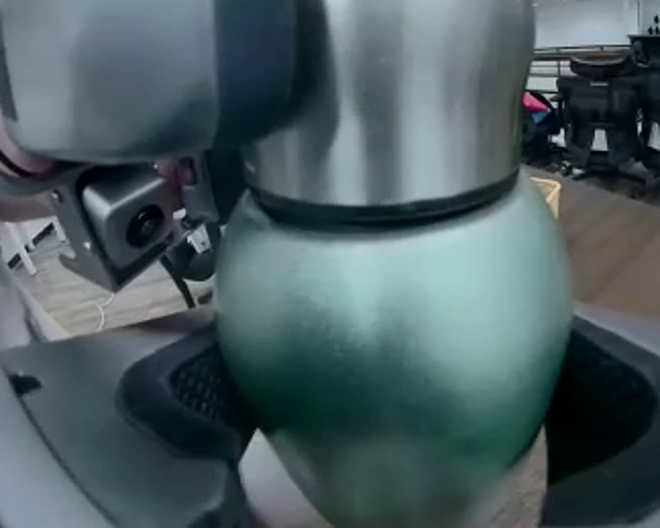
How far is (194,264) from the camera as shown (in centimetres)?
145.9

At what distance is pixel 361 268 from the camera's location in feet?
0.292

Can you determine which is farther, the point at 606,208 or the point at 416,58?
the point at 606,208

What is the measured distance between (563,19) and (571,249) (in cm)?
827.4

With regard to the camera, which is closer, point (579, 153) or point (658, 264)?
point (658, 264)

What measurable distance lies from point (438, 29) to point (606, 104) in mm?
1970

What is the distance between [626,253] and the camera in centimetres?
37.2

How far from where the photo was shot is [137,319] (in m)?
1.887

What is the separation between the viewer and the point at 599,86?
1.030m

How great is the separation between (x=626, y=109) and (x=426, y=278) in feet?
6.676

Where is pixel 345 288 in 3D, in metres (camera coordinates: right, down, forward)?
(0.004, 0.007, 0.091)

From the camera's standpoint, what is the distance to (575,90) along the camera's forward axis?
120.0 cm

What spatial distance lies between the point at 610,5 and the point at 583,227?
8772 millimetres

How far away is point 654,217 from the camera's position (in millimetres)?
397

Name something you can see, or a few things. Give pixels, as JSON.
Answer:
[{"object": "travel cup", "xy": [390, 306]}]

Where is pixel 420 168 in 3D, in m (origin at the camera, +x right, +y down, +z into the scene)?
(0.025, -0.026, 0.082)

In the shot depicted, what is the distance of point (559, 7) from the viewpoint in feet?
13.508

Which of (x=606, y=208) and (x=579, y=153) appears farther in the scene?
(x=579, y=153)
